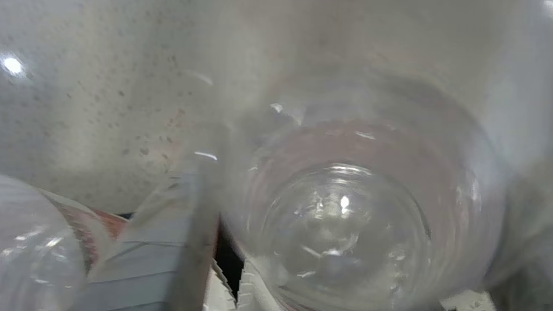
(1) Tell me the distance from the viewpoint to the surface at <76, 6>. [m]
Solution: 0.229
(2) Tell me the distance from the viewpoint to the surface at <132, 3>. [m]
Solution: 0.228
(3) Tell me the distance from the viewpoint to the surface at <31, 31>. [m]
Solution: 0.228
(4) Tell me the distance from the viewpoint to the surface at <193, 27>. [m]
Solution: 0.231
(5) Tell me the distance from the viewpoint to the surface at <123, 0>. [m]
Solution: 0.229
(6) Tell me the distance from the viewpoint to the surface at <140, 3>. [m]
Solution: 0.228
